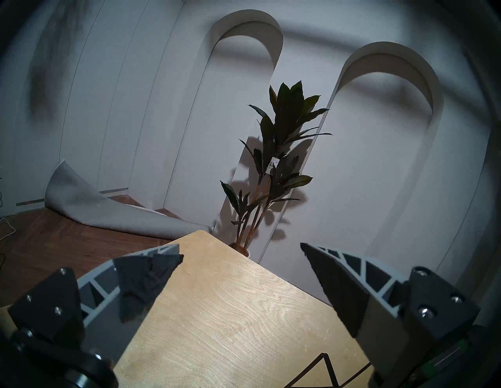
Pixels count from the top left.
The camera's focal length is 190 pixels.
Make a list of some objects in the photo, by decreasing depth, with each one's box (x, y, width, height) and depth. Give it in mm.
1. green potted plant: [221, 81, 111, 175]; 1364 mm
2. grey rolled carpet: [45, 161, 165, 78]; 1350 mm

